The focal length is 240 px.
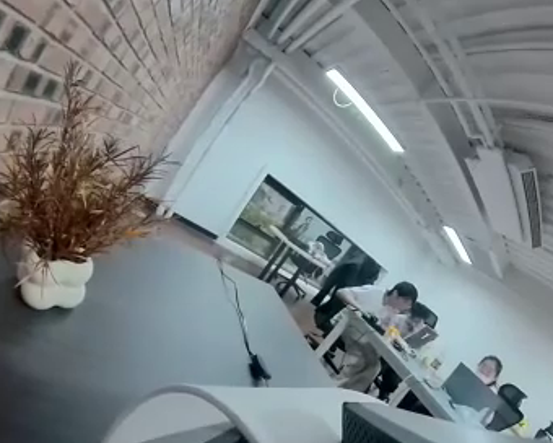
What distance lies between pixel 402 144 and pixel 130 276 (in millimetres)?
3023

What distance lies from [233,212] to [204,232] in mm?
534

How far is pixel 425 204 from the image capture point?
3970 mm

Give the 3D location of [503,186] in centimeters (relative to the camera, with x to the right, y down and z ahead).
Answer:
(229.5, -50.3, 202.7)

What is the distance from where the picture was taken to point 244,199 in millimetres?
3789

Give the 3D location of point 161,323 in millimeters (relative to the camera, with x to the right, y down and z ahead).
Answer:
(-210, 173, 395)

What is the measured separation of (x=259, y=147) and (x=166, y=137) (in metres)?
1.36

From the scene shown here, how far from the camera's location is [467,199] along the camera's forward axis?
9.175 feet

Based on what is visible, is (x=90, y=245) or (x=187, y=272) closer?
(x=90, y=245)

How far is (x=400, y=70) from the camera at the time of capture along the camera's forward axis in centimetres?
199.4

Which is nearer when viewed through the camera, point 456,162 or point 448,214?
point 456,162

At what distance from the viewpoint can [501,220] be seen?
2436 mm

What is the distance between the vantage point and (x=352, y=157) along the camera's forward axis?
4.06m

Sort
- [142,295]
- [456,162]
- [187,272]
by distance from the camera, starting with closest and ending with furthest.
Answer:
[142,295] < [187,272] < [456,162]

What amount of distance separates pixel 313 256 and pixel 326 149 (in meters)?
1.79

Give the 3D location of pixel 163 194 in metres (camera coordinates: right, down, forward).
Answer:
(-1.544, -0.412, 3.334)

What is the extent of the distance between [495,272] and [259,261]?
13.559 ft

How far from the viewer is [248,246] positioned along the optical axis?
13.699 ft

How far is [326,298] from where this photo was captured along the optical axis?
225.3cm

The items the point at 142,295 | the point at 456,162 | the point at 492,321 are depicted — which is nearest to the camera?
the point at 142,295

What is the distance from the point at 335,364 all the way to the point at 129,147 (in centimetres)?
243.8

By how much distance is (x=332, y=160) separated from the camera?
13.158 ft
